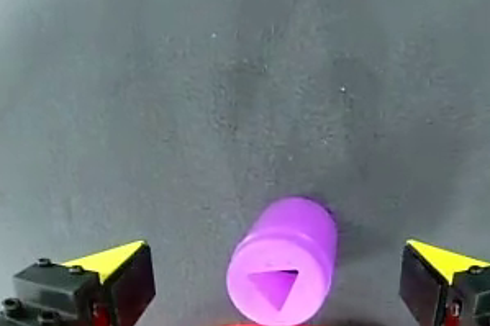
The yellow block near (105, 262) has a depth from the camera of 3.2 in.
